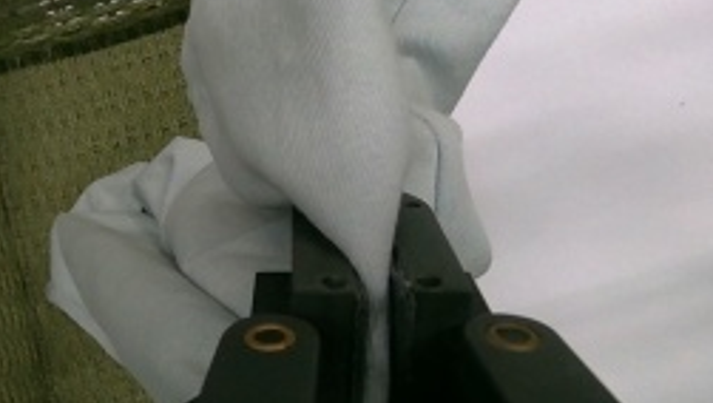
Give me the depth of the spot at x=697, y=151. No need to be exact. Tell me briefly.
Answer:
About 46 centimeters.
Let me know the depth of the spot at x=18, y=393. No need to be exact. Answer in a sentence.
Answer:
It's 36 centimeters away.
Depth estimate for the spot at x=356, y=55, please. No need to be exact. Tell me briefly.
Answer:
Roughly 9 centimeters from the viewpoint.
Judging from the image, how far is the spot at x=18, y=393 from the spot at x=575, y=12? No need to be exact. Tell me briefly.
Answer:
Straight line: 46 centimeters.
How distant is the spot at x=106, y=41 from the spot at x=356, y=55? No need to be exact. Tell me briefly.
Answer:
Just about 39 centimeters.
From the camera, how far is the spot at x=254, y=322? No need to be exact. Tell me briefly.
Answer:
8 centimeters, roughly.
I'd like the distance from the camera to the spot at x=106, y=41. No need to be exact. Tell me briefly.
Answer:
Maybe 42 centimeters.
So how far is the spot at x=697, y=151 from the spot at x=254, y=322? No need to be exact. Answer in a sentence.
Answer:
They're about 46 centimeters apart.
